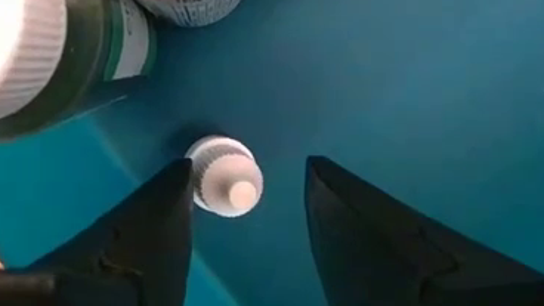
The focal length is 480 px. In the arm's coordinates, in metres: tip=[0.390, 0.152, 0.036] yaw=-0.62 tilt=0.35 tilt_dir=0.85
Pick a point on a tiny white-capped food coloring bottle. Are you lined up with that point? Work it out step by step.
Tiny white-capped food coloring bottle: at (223, 182)
Spot straight below the gripper: (250, 178)
Offset right in the image ≈ -0.006 m
Offset up in the image ≈ -0.002 m
Image right, in the arm's axes = (cos(yaw), sin(yaw)) = (cos(-0.62), sin(-0.62)) = (0.814, -0.581)
Image up, in the arm's axes = (-sin(yaw), cos(yaw)) = (0.581, 0.814)
Move = offset right × image right + offset up × image up = -0.006 × (0.814, -0.581) + (-0.002) × (0.581, 0.814) = (-0.006, 0.002) m
Goal = tip + move = (0.390, 0.152) + (-0.006, 0.002) = (0.384, 0.154) m
Distance to move = √((-0.006)² + 0.002²) = 0.006 m
Lined up (within 0.02 m)? 0.006 < 0.02, so yes
